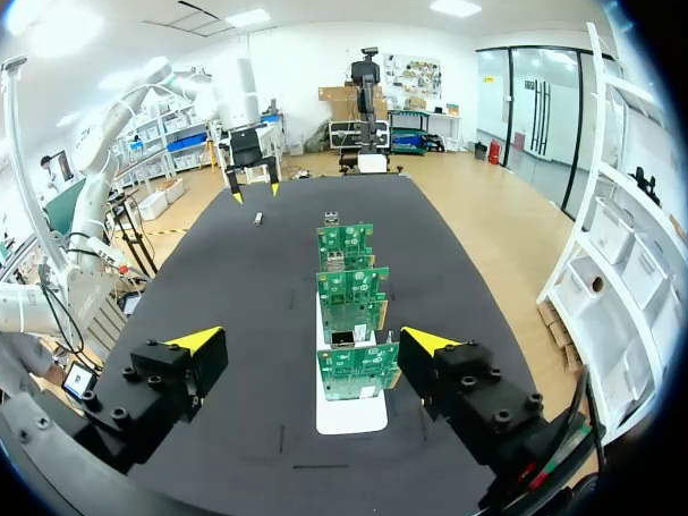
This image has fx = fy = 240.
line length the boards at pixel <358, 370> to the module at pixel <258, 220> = 0.49 m.
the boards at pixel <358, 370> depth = 0.18 m.
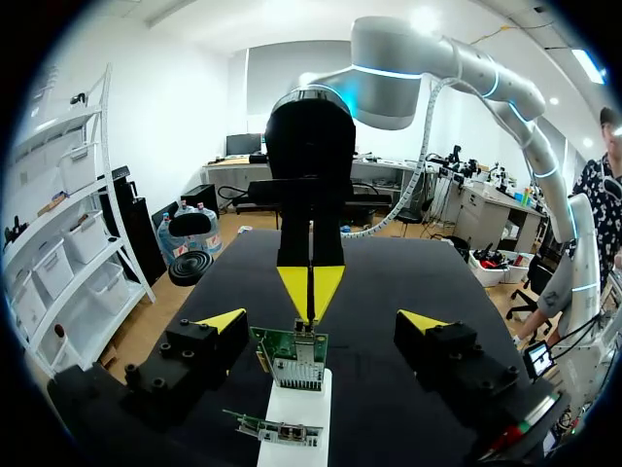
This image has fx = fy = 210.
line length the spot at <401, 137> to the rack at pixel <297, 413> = 3.05 m.
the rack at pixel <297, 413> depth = 0.19 m.
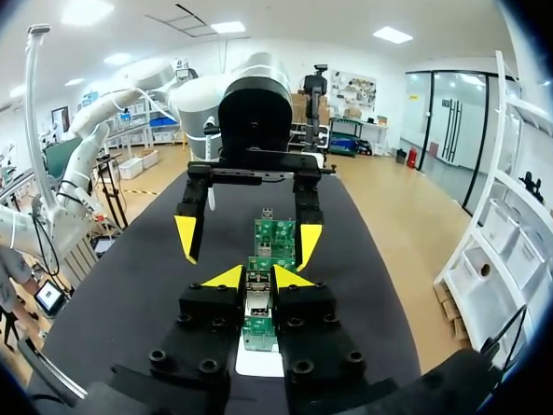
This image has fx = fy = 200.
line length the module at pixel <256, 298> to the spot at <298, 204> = 0.09 m.
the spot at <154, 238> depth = 0.43 m.
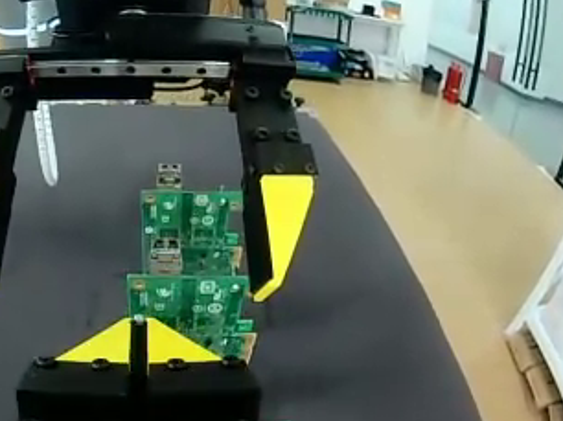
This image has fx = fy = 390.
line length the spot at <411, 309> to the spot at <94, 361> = 0.36 m.
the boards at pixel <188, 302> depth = 0.19 m.
